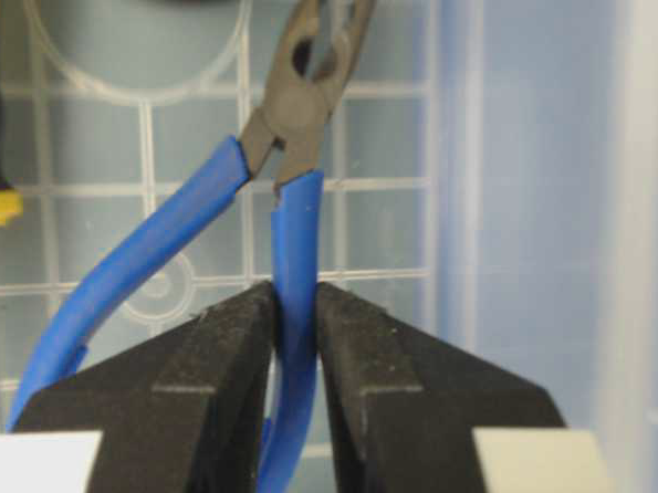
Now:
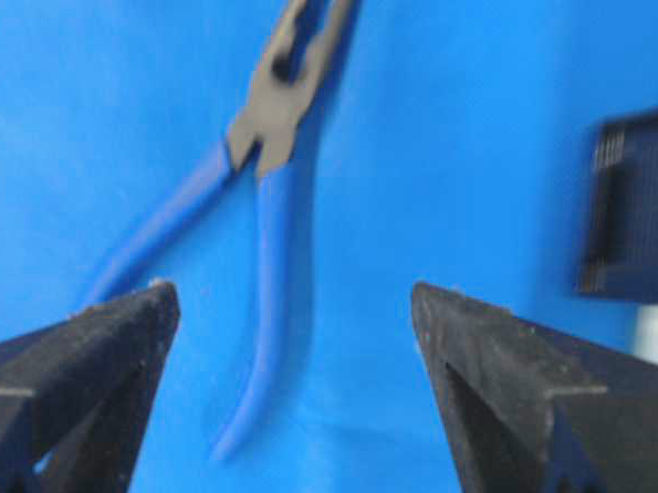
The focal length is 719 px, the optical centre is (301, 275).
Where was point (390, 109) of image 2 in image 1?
out of view
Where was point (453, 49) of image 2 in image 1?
out of view
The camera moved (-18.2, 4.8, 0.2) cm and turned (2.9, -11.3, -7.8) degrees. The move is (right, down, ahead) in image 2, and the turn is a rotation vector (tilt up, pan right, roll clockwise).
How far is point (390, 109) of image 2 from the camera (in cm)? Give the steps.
Match in image 1: out of view, so can't triangulate
Depth ≈ 21.0 cm
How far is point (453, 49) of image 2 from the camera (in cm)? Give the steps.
Match in image 1: out of view, so can't triangulate
Depth ≈ 20.7 cm
